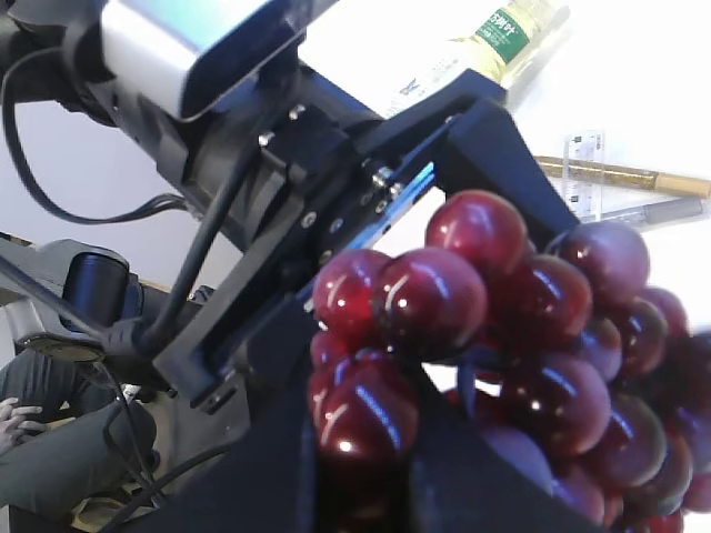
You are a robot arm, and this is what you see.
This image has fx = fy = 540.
Tell me how far it is between the spot at pixel (530, 118) and the spot at pixel (258, 498).
(A) 90.3 cm (B) 176.7 cm (C) 46.2 cm
=> (C)
Do you think the spot at pixel (104, 205) or the spot at pixel (530, 118) is closer to the camera?
(A) the spot at pixel (104, 205) (B) the spot at pixel (530, 118)
=> (B)
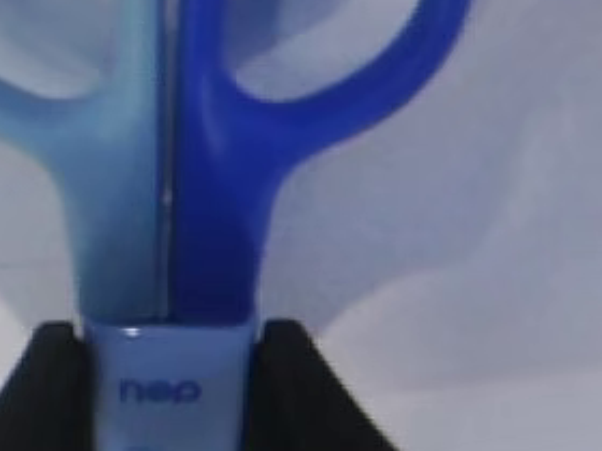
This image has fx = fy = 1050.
Tell me how far it is between the spot at pixel (108, 172) and the blue scissors near (168, 86). (Unit: centimeters)
=> 1.0 cm
Do you think the spot at pixel (108, 172) or the spot at pixel (456, 303) is closer to the camera?
(A) the spot at pixel (456, 303) (B) the spot at pixel (108, 172)
=> (B)
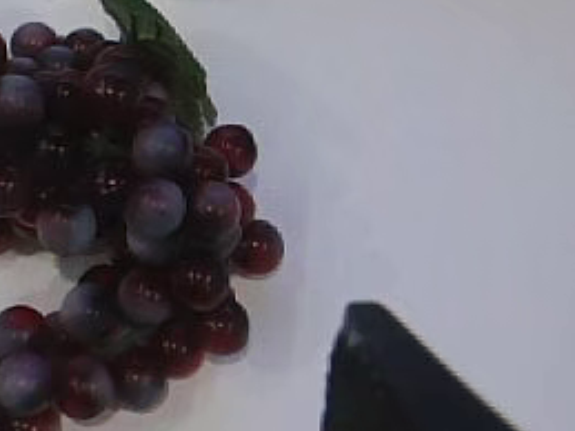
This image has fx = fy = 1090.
Tell me how far it is between the spot at pixel (274, 261) and the spot at pixel (103, 101).
(A) 32.9 cm (B) 8.6 cm (C) 16.8 cm (D) 4.4 cm
=> (B)
Do you think the spot at pixel (274, 261) or the spot at pixel (522, 121) is closer to the camera?
(A) the spot at pixel (522, 121) (B) the spot at pixel (274, 261)
=> (B)
